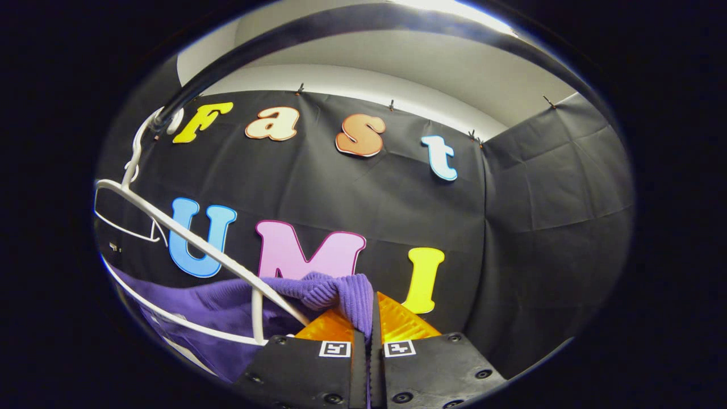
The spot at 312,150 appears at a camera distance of 0.610 metres.
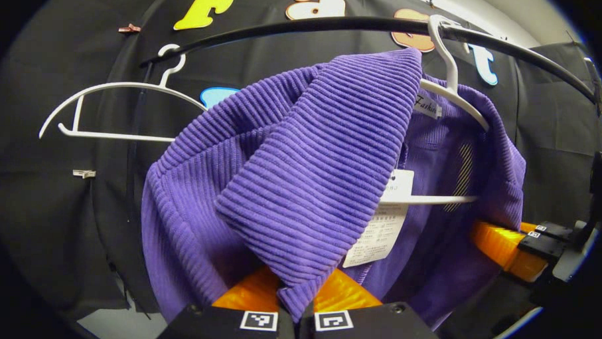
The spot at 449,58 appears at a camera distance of 0.121 metres.
